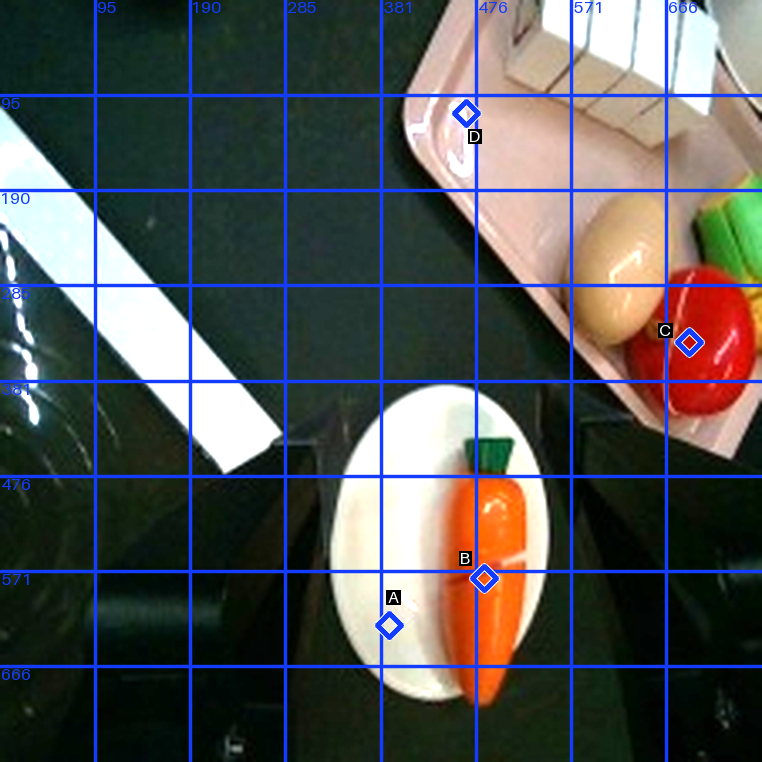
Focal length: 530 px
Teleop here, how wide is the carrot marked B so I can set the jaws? Around 2.8cm.
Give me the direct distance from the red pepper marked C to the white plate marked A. Around 15.8cm.
